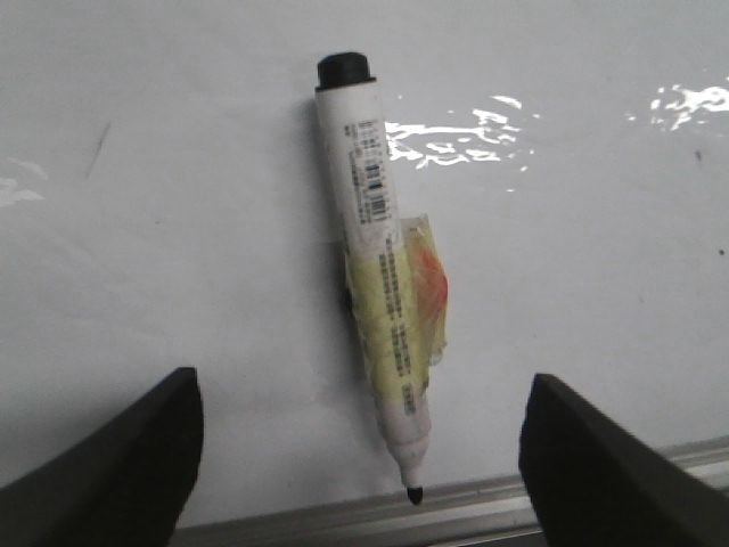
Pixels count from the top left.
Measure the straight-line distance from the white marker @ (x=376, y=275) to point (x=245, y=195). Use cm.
4.7
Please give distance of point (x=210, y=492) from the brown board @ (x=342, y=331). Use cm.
brown board not visible
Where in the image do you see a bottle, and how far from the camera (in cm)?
not found
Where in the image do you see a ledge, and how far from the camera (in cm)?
(x=478, y=501), 19.6 centimeters
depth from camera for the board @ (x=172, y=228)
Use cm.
16.3
